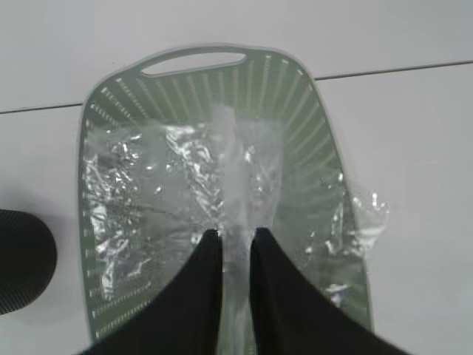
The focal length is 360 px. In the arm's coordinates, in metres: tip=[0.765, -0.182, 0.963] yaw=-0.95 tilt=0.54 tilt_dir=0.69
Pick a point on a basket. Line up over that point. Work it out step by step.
Basket: at (111, 103)
Where the gripper would land: (239, 219)
Error right in the picture ≈ -0.084 m
Error up in the picture ≈ 0.080 m
Picture right, in the arm's axes = (cos(yaw), sin(yaw)) = (cos(-0.95), sin(-0.95)) = (0.582, -0.813)
Picture up, in the arm's axes = (-sin(yaw), cos(yaw)) = (0.813, 0.582)
Move = error right × picture right + error up × picture up = -0.084 × (0.582, -0.813) + 0.080 × (0.813, 0.582) = (0.016, 0.115) m
Target = tip + move = (0.765, -0.182) + (0.016, 0.115) = (0.781, -0.067) m
Length of the move = √(0.016² + 0.115²) = 0.116 m
Already lined up (within 0.02 m)? 0.116 ≥ 0.02, so no
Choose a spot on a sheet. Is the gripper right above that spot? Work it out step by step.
Sheet: at (170, 185)
Where the gripper would land: (239, 219)
Error right in the picture ≈ -0.052 m
Error up in the picture ≈ 0.027 m
Picture right, in the arm's axes = (cos(yaw), sin(yaw)) = (cos(-0.95), sin(-0.95)) = (0.582, -0.813)
Picture up, in the arm's axes = (-sin(yaw), cos(yaw)) = (0.813, 0.582)
Move = error right × picture right + error up × picture up = -0.052 × (0.582, -0.813) + 0.027 × (0.813, 0.582) = (-0.008, 0.058) m
Target = tip + move = (0.765, -0.182) + (-0.008, 0.058) = (0.757, -0.124) m
Length of the move = √((-0.008)² + 0.058²) = 0.059 m
Lined up (within 0.02 m)? 0.059 ≥ 0.02, so no
